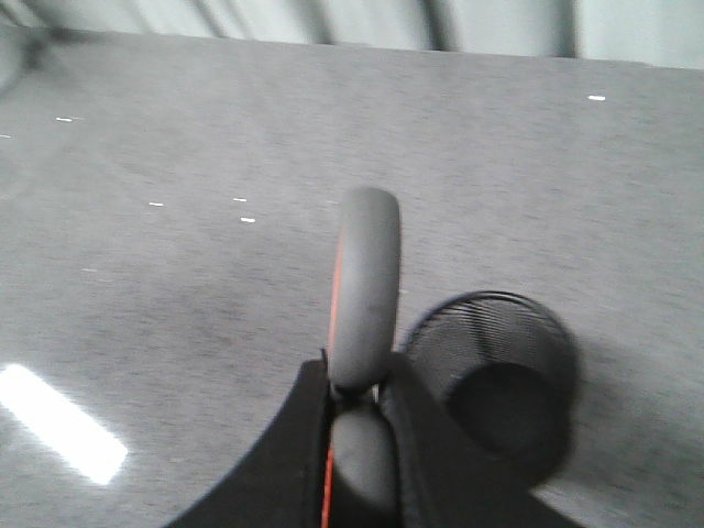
Could you estimate how far the scissors located at <365, 276> is from the camera?
Answer: I'd say 83mm.
Could you estimate how far the spot at pixel <453, 25> is from the camera?
Answer: I'd say 550mm.
Could you estimate how far the spot at pixel <314, 176> is from the camera?
Answer: I'd say 530mm.
Could you estimate how far the spot at pixel <646, 486> is from the camera?
Answer: I'd say 296mm.
Could you estimate how far the spot at pixel <378, 452> is from the camera?
Answer: I'd say 85mm.
Could you estimate how far the spot at pixel <215, 366> is from the camera?
Answer: I'd say 436mm.
Give me the depth of the spot at pixel <70, 160>.
Answer: Looks like 704mm.
